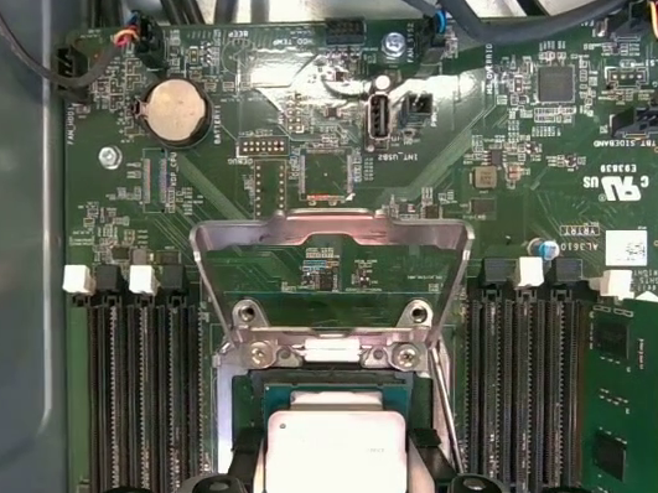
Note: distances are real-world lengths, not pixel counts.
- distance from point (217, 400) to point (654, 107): 6 inches.
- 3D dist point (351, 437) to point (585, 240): 4 inches.
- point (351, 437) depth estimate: 6 inches.
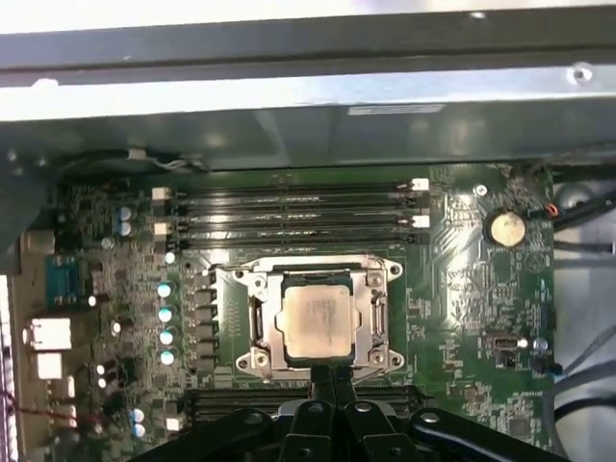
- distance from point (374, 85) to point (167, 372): 9 inches.
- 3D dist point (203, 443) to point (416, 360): 7 inches.
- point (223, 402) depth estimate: 9 inches.
